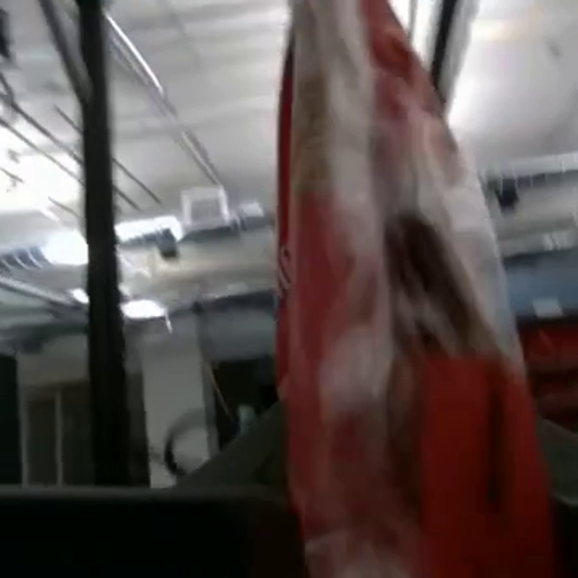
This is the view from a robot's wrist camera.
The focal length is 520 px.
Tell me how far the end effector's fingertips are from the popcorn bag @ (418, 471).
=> ~45 mm
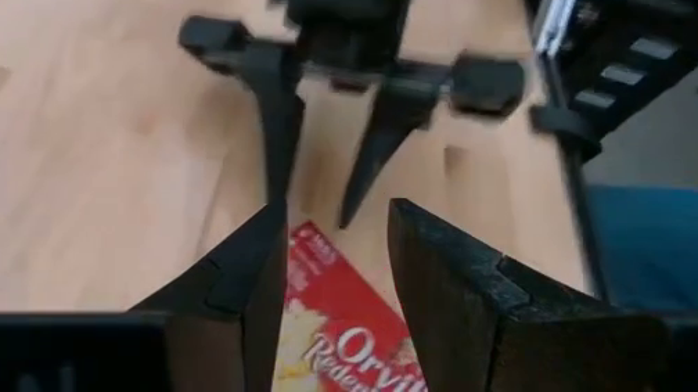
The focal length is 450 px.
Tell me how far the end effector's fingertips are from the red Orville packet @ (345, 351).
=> ~118 mm
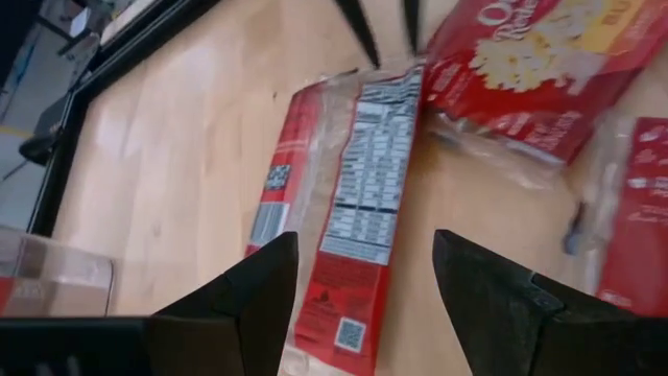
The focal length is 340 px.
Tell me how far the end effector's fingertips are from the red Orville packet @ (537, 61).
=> ~124 mm
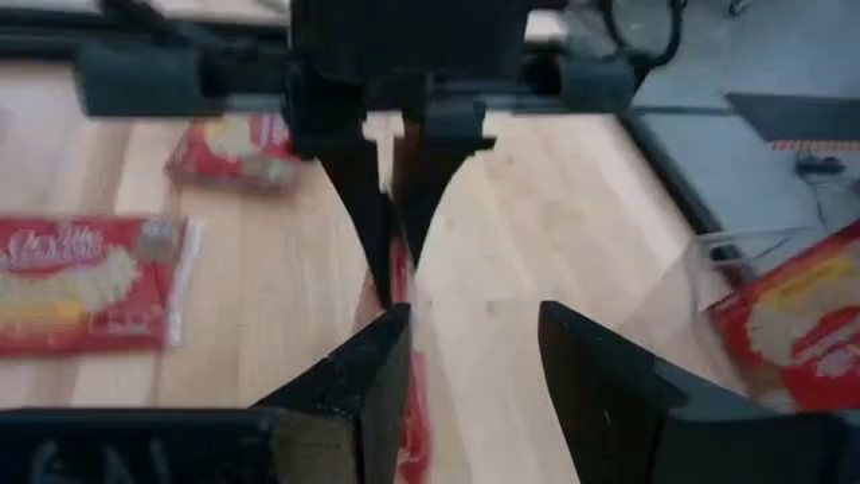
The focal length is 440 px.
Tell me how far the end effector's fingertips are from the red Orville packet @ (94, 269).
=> ~301 mm
